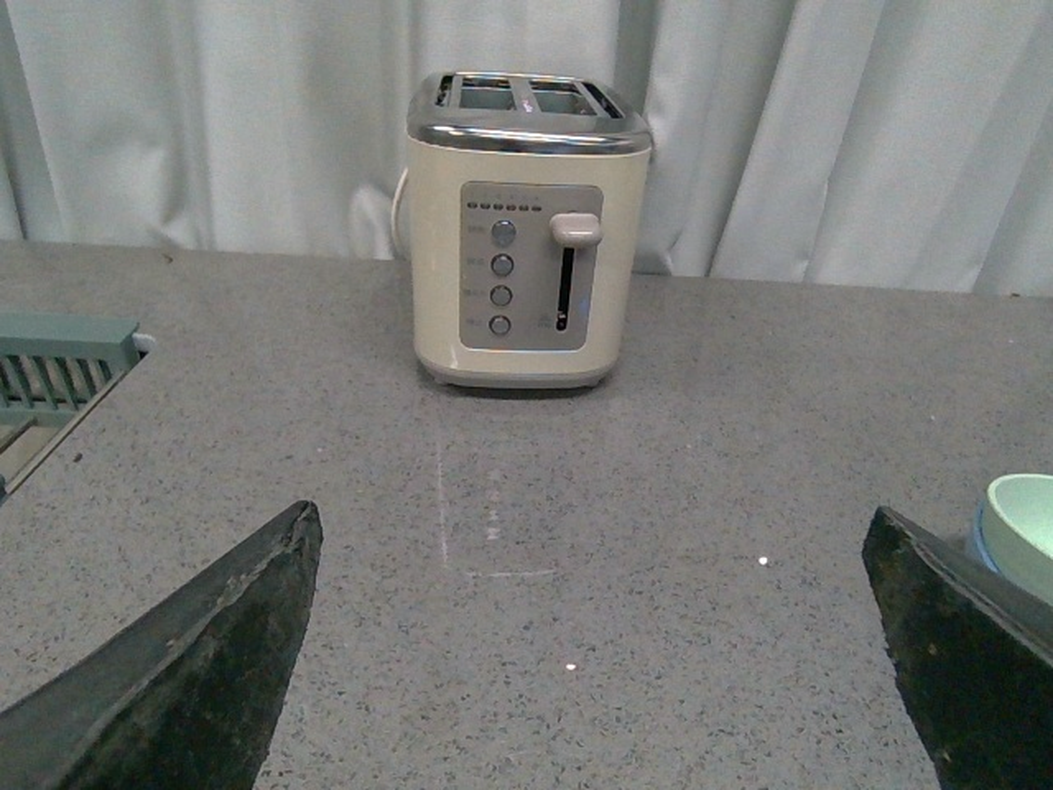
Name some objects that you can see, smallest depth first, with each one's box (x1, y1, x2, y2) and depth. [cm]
1. light green bowl: [982, 474, 1053, 606]; 34.7 cm
2. cream toaster: [406, 72, 652, 388]; 39.5 cm
3. green dish rack: [0, 313, 140, 502]; 54.6 cm
4. white curtain: [0, 0, 1053, 295]; 63.1 cm

